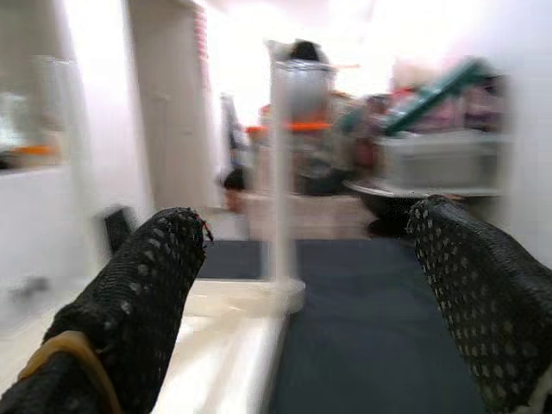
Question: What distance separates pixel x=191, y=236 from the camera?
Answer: Roughly 0.089 metres

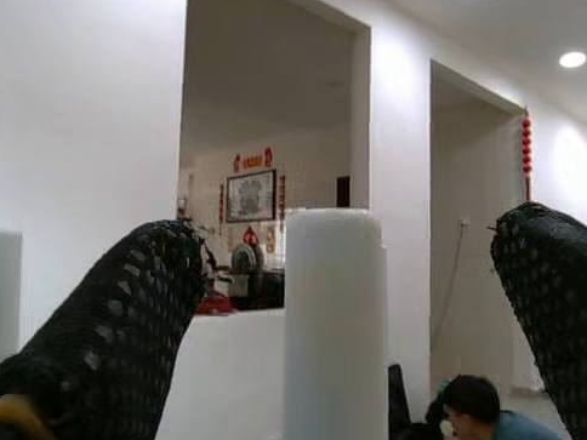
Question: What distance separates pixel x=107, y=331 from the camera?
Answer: Roughly 0.066 metres

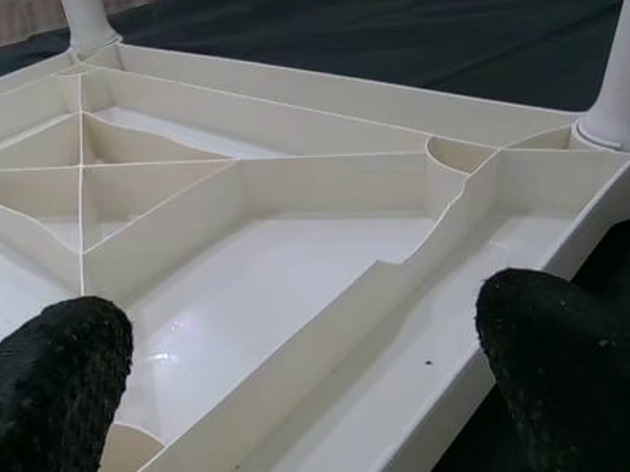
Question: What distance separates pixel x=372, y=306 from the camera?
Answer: Roughly 0.194 metres

